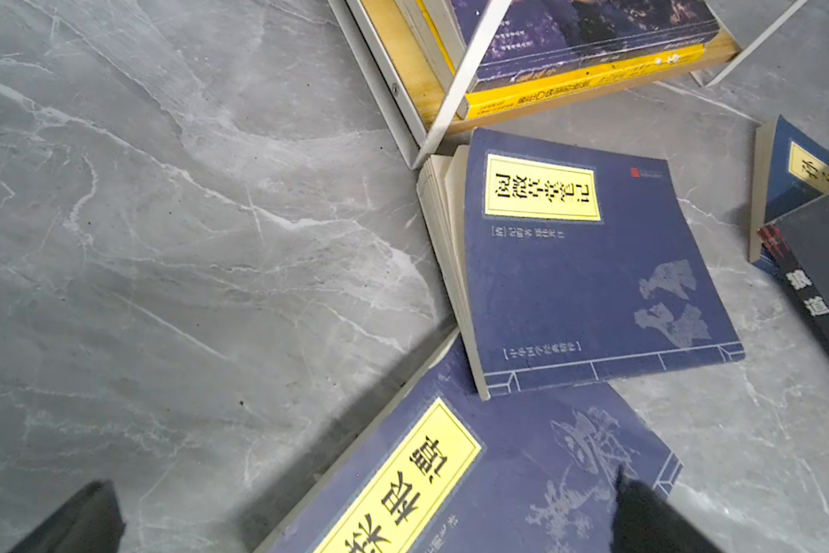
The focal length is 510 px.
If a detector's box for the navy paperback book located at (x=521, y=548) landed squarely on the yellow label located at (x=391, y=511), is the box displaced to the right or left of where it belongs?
Left.
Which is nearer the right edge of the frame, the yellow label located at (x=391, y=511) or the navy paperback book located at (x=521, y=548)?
The navy paperback book.
